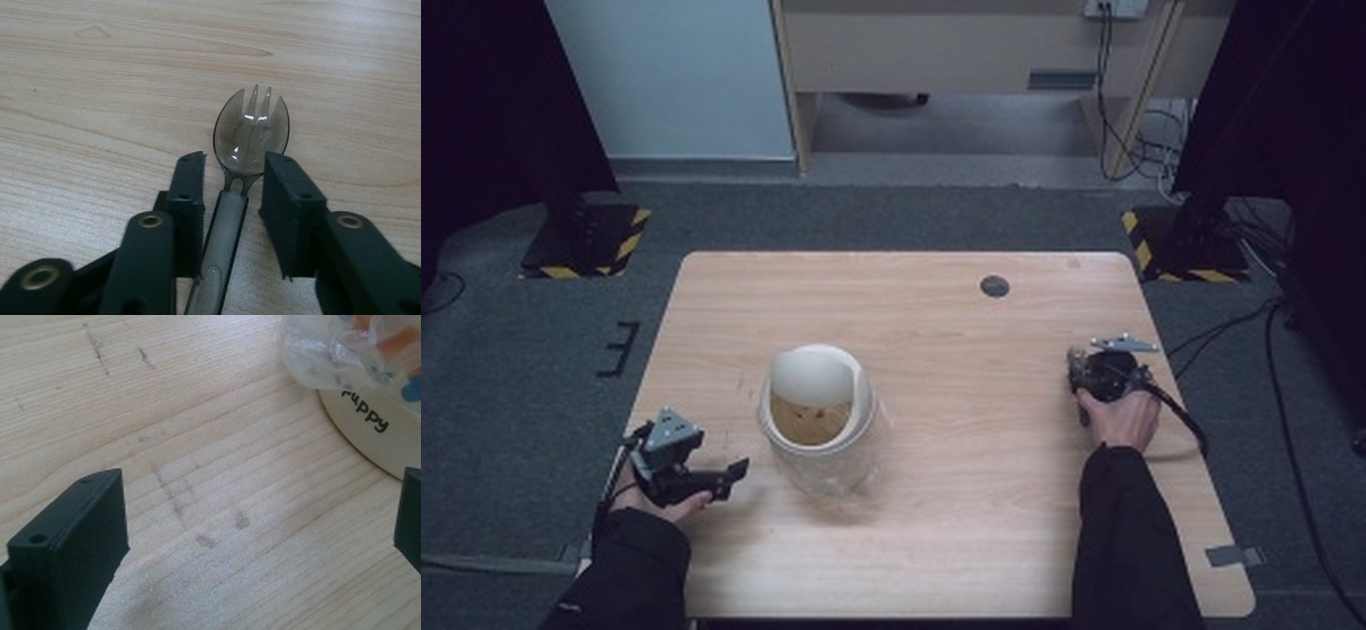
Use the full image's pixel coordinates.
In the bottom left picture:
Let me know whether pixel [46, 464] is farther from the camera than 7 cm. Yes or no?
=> yes
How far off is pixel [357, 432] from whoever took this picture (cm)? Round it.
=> 15 cm
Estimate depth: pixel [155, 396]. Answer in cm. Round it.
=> 17 cm
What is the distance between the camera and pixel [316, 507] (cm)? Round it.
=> 15 cm
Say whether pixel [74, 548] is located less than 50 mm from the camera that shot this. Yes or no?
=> no
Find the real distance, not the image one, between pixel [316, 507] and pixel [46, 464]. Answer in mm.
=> 113 mm
